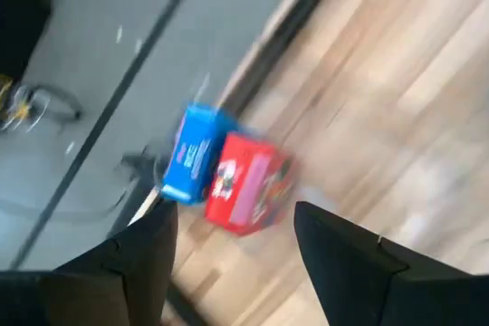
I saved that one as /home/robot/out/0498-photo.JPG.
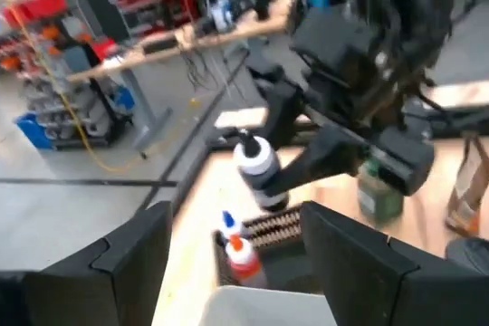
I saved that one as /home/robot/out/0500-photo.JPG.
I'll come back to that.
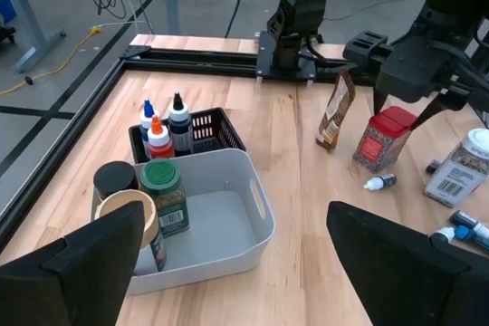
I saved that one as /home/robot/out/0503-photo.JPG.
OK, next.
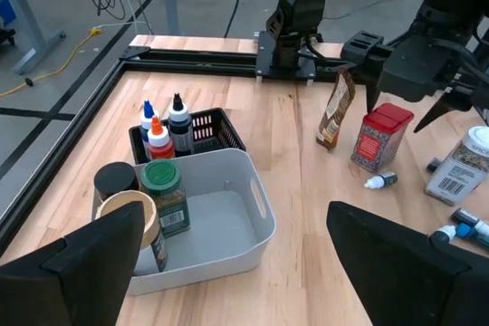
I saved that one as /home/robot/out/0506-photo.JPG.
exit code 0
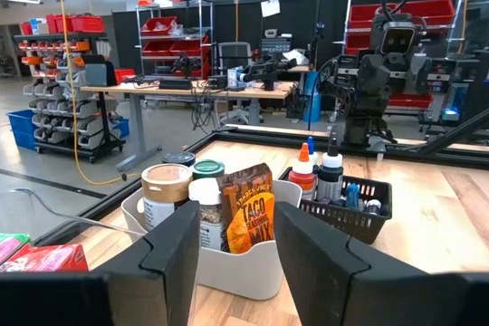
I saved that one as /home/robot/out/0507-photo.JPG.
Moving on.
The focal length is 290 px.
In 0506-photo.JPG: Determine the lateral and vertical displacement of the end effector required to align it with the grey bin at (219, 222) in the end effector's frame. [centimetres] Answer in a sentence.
Move the gripper 0.0 centimetres left and 15.4 centimetres down.

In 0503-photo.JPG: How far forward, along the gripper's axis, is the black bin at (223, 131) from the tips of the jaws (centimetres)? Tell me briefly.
Looks like 37.7 centimetres.

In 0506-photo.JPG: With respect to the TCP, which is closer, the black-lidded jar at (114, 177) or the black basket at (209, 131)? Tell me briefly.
Nearer: the black-lidded jar

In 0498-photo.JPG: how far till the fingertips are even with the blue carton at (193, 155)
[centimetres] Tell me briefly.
Close to 12.8 centimetres.

